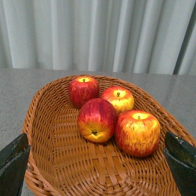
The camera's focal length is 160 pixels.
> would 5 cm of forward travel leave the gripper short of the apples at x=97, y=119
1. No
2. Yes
2
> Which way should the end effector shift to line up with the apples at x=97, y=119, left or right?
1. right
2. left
1
